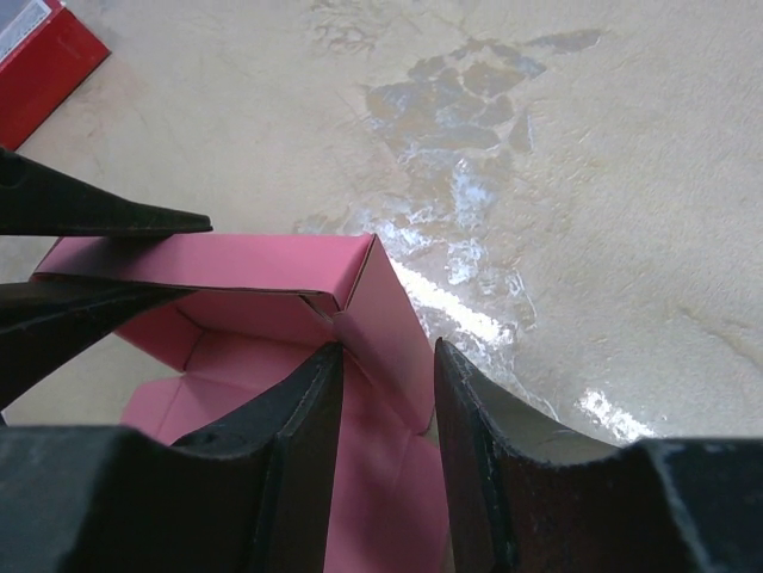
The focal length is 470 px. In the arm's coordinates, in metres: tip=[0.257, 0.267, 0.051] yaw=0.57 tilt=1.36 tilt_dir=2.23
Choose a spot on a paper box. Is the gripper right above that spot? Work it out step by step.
Paper box: at (49, 53)
Spot straight below the gripper: (386, 350)
Gap right in the image ≈ -0.274 m
Gap up in the image ≈ 0.268 m
Image right, in the arm's axes = (cos(yaw), sin(yaw)) = (cos(0.57), sin(0.57)) = (0.842, 0.540)
Image up, in the arm's axes = (-sin(yaw), cos(yaw)) = (-0.540, 0.842)
Move = gap right × image right + gap up × image up = -0.274 × (0.842, 0.540) + 0.268 × (-0.540, 0.842) = (-0.375, 0.078) m
Target = tip + move = (0.257, 0.267) + (-0.375, 0.078) = (-0.118, 0.345) m
Distance to move = √((-0.375)² + 0.078²) = 0.383 m
Lined up (within 0.02 m)? 0.383 ≥ 0.02, so no
